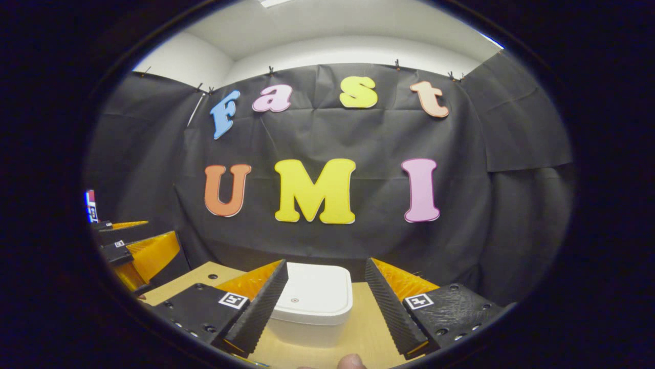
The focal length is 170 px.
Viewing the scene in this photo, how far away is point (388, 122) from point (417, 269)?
80.8 cm

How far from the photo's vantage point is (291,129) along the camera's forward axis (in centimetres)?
71.2

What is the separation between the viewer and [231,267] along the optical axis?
2.195ft

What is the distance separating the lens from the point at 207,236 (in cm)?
67.5

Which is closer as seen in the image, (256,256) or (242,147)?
(256,256)

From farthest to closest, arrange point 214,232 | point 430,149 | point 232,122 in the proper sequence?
1. point 232,122
2. point 214,232
3. point 430,149

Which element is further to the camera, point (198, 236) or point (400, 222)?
point (198, 236)

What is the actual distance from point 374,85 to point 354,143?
1.431 feet

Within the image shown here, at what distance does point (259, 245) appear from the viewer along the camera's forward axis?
66.1 centimetres

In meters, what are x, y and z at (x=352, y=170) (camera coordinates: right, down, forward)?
(0.096, -0.091, 0.663)

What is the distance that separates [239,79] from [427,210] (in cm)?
153.0

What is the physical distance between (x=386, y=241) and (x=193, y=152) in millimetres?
1182

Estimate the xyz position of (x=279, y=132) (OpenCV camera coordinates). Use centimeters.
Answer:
(-24.2, -31.6, 71.3)

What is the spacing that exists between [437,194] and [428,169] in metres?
0.130

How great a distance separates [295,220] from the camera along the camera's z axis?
0.666 meters

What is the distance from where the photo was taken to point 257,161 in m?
0.708

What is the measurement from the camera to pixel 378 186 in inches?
25.38

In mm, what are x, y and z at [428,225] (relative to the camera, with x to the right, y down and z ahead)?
(429, 170, 597)

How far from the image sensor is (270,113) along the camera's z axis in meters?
0.728

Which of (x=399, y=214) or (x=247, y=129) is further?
(x=247, y=129)

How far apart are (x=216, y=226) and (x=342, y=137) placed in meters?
0.802

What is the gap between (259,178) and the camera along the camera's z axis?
0.698m

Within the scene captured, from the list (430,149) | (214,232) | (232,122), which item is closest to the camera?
(430,149)
